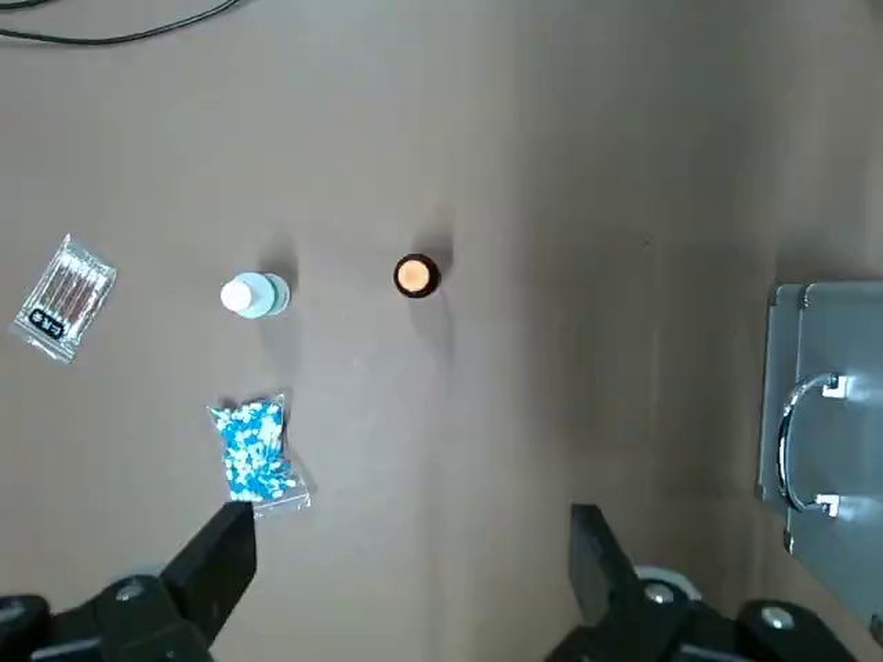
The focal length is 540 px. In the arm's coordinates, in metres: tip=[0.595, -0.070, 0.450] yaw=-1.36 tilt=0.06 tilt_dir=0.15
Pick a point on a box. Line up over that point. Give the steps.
Box: at (828, 414)
Where the gripper would land: (441, 355)
Gap right in the picture ≈ 0.318 m
Gap up in the picture ≈ -0.031 m
Picture right, in the arm's axes = (cos(yaw), sin(yaw)) = (cos(-1.36), sin(-1.36)) = (0.209, -0.978)
Picture up, in the arm's axes = (-sin(yaw), cos(yaw)) = (0.978, 0.209)
Move = gap right × picture right + gap up × picture up = 0.318 × (0.209, -0.978) + (-0.031) × (0.978, 0.209) = (0.036, -0.317) m
Goal = tip + move = (0.595, -0.070) + (0.036, -0.317) = (0.631, -0.387) m
Distance to move = √(0.036² + (-0.317)²) = 0.319 m
Lined up already (within 0.02 m)? 0.319 ≥ 0.02, so no
